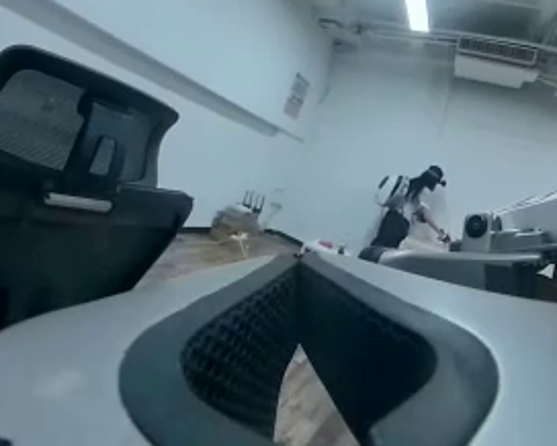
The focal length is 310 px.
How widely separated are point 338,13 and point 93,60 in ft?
8.79

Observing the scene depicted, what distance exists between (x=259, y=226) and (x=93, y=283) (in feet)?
10.43

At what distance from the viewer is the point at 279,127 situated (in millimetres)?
3557

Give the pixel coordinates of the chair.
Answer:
(19, 195)

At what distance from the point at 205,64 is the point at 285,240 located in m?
2.52

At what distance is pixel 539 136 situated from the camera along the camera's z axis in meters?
2.83

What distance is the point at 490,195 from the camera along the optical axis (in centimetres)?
316.4

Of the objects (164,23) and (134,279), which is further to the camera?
(164,23)

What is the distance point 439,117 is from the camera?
10.971ft

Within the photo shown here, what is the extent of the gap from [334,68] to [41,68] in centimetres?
426.4

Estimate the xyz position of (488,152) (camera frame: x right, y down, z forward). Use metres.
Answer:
(2.430, -0.658, 3.127)

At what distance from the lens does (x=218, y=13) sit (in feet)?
6.81

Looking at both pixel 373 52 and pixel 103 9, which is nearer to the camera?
pixel 103 9

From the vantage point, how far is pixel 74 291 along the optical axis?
1.813 ft

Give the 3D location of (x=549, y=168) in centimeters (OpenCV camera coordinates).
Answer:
(304.6, -36.0, 282.9)

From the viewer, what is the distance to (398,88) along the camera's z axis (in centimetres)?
352.9

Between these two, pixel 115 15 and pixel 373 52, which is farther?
pixel 373 52

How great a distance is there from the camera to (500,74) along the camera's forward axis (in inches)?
102.63
